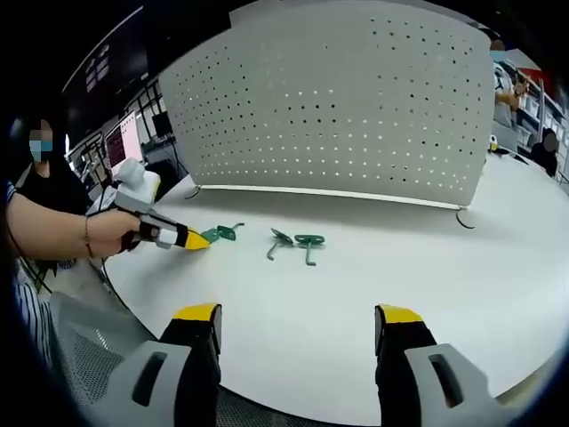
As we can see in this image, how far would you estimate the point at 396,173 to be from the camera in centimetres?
29.7

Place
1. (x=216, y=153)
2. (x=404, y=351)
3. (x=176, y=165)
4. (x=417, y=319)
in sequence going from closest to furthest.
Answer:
1. (x=404, y=351)
2. (x=417, y=319)
3. (x=216, y=153)
4. (x=176, y=165)

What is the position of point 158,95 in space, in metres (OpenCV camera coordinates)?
(-3.624, -3.239, 3.152)

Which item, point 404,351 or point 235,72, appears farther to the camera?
point 235,72

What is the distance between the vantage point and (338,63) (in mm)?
208

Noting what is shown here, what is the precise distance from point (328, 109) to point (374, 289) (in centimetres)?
27.7

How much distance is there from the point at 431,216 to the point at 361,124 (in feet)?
0.691

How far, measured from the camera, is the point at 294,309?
0.692 feet

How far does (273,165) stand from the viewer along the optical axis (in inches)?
14.86

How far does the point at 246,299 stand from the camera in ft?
0.750

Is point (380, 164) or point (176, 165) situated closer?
point (380, 164)

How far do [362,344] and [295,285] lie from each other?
0.116 m

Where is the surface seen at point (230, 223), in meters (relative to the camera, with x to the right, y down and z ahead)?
(-0.129, 0.011, 0.357)

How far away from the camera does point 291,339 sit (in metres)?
0.181

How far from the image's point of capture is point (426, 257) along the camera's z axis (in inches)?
8.95

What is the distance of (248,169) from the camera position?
16.01 inches

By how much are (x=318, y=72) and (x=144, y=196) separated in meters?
0.322
